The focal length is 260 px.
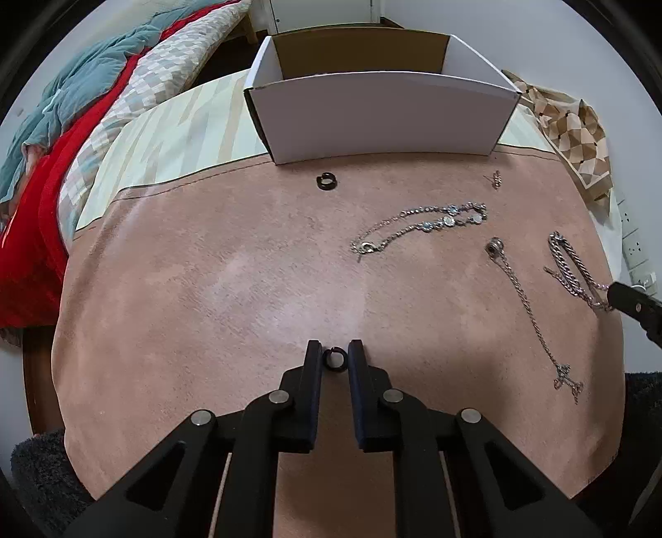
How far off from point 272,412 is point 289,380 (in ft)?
0.088

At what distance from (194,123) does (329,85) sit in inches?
6.87

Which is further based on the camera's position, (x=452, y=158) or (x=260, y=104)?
(x=452, y=158)

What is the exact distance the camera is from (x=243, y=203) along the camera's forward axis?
16.6 cm

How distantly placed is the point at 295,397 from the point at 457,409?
0.310 ft

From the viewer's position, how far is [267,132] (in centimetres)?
14.3

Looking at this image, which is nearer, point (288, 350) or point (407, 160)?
point (288, 350)

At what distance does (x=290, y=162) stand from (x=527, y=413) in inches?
9.48

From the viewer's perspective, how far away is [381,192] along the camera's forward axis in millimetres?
160

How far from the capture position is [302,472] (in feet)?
0.364

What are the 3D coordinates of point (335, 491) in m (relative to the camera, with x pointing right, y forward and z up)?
(0.002, 0.106, -0.118)

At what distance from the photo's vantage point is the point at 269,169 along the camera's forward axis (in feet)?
0.572

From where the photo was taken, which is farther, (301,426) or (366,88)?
(366,88)

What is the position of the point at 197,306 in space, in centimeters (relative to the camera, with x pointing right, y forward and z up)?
(-8.6, 14.5, -1.6)

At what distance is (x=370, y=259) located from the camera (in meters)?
0.146

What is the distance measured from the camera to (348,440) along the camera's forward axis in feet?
0.380

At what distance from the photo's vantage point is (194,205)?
0.170m

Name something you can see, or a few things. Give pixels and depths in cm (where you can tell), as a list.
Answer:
- pink cloth (207, 290): 14.8 cm
- small earring (497, 179): 15.9 cm
- open white box (381, 120): 14.0 cm
- long pendant chain (523, 299)
- small black ring (334, 359)
